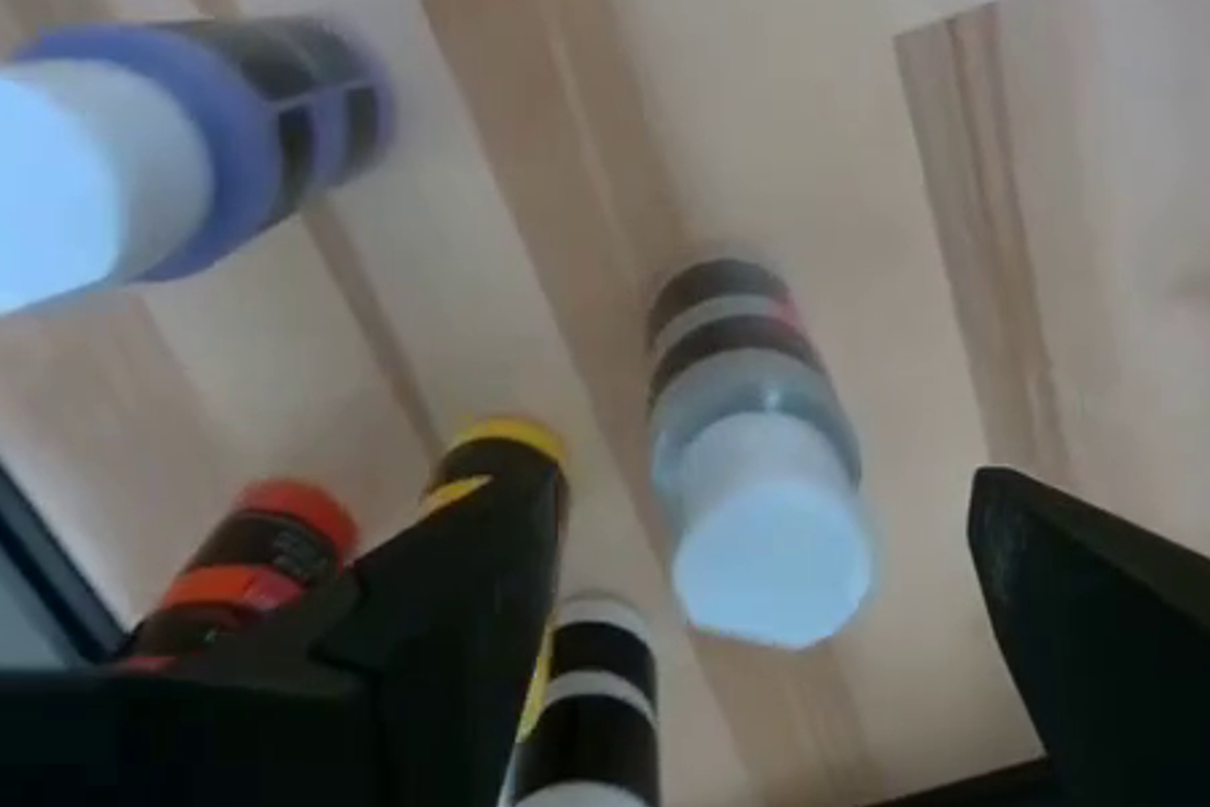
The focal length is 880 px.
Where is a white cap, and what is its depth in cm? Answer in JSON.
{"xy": [28, 183], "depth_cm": 9.1}
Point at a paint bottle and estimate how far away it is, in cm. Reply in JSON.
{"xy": [755, 449], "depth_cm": 11.7}
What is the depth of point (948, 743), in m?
0.259
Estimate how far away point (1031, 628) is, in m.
0.090
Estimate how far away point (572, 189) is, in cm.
19.2
